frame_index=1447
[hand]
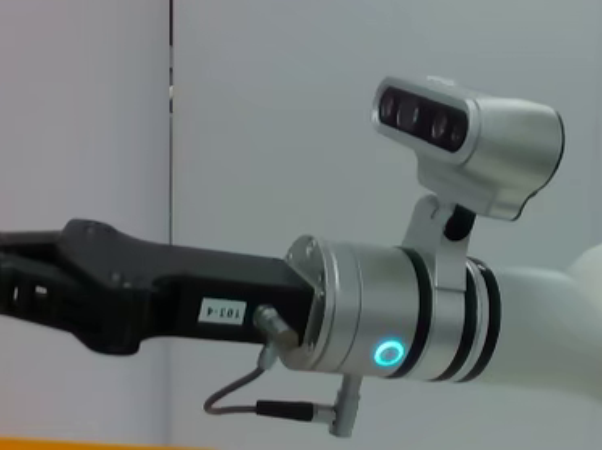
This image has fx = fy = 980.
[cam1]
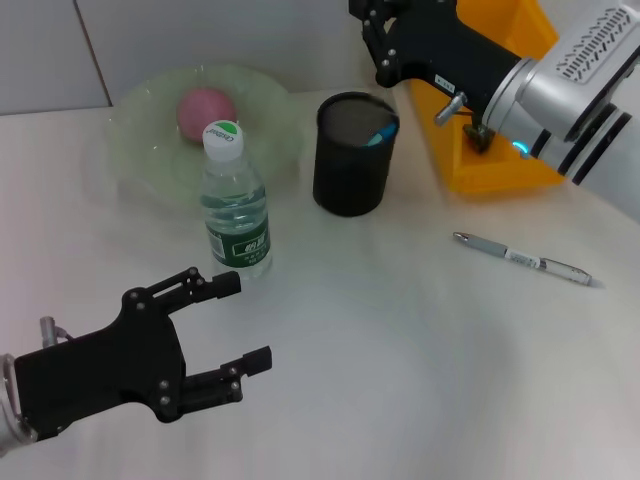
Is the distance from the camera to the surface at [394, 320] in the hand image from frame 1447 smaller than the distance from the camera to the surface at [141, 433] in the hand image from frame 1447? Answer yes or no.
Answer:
Yes
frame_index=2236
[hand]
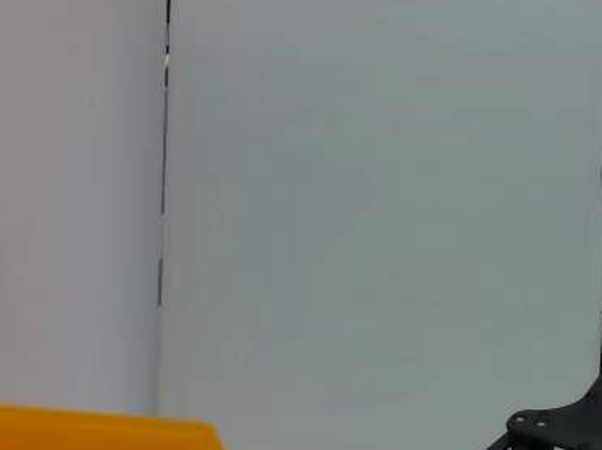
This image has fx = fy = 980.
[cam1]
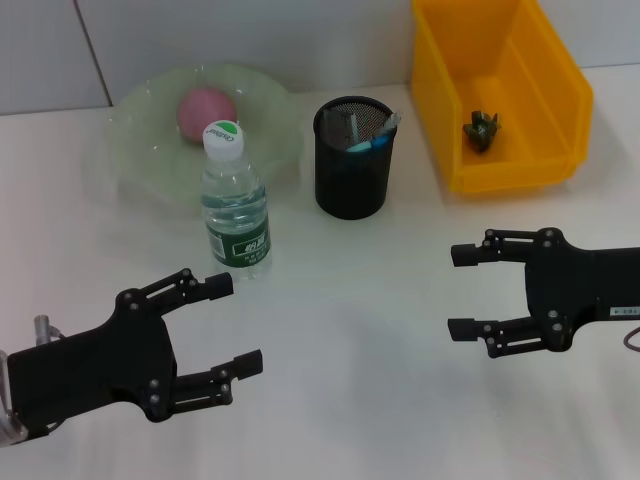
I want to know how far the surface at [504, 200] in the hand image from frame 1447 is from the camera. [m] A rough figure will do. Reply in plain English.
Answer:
It's about 0.45 meters away.
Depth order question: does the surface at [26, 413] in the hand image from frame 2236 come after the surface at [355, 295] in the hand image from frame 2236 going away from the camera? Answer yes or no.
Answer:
No
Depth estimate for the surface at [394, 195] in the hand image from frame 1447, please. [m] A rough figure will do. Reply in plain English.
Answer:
Estimated at 0.86 meters.
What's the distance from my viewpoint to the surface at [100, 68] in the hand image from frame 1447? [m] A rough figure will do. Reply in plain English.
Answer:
Approximately 0.81 meters.
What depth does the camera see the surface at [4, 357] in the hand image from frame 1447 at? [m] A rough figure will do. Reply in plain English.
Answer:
Approximately 0.69 meters.
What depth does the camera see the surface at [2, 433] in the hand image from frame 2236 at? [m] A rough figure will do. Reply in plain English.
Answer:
It's about 0.61 meters away.
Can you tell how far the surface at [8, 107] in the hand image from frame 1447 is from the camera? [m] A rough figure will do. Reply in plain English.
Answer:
Looks like 0.70 meters.
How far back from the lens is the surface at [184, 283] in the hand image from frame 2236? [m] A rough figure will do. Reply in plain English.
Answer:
It's roughly 0.91 meters from the lens.
